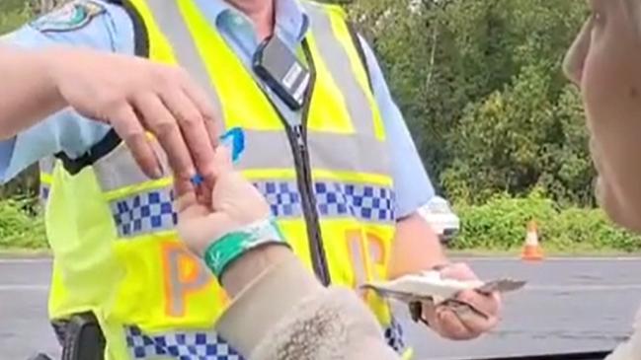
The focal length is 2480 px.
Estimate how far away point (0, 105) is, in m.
3.426
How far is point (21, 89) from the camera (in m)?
3.412
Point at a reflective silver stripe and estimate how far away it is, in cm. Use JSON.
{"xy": [262, 156], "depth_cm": 375.3}
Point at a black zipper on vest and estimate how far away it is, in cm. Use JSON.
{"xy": [307, 178], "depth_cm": 379.0}
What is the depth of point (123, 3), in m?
3.736
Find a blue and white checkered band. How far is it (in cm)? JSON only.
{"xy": [276, 195], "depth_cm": 373.4}
